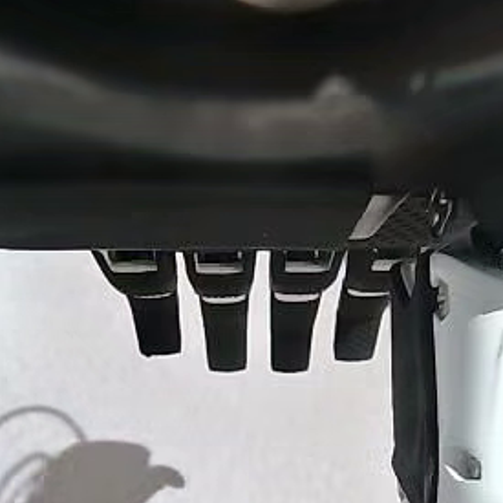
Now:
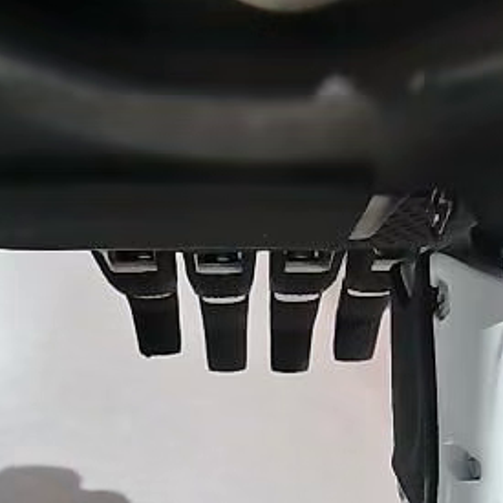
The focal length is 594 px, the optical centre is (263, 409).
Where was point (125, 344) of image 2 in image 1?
hidden
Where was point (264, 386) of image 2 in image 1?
hidden
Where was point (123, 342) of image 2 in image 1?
hidden
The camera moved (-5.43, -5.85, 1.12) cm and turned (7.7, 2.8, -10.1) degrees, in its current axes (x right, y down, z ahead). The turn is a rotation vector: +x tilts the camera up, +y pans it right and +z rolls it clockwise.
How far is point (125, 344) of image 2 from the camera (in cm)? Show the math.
Same point in image 1: hidden, so can't triangulate
Depth ≈ 58.9 cm
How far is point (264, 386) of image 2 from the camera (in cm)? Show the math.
Same point in image 1: hidden, so can't triangulate
Depth ≈ 62.5 cm
